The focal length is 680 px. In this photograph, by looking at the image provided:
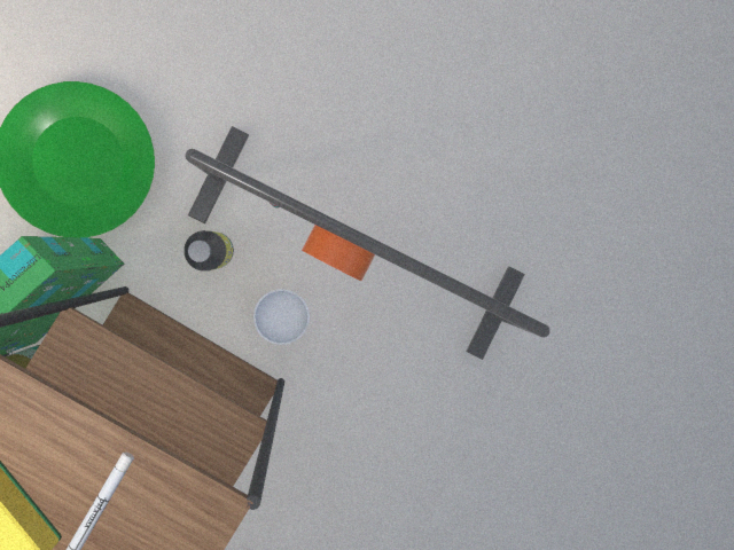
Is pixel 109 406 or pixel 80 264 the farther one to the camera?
pixel 80 264

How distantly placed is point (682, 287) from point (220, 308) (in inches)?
30.88

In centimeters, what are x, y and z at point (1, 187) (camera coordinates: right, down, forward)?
(-56.6, -13.6, 105.2)

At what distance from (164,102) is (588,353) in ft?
2.678

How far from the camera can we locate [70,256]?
0.886m

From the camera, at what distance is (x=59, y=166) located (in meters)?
1.072

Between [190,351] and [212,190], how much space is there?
0.855ft

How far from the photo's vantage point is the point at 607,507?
1.174 m

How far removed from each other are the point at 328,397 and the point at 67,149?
1.889ft

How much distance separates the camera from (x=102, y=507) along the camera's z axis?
1.888 feet

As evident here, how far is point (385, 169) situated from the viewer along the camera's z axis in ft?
3.666

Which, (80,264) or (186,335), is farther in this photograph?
(186,335)

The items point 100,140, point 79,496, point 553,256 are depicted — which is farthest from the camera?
point 553,256

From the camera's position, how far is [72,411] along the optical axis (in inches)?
22.81

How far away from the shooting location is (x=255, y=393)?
1.107 metres

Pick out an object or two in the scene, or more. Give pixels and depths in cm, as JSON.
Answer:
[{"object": "box", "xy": [48, 280], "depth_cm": 80.8}, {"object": "bottle", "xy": [208, 250], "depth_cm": 94.7}, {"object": "bowl", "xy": [281, 316], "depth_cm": 111.0}]

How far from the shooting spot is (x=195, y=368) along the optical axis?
3.600 ft

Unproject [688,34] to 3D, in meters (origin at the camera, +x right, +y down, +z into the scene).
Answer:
(0.544, -0.406, 1.148)
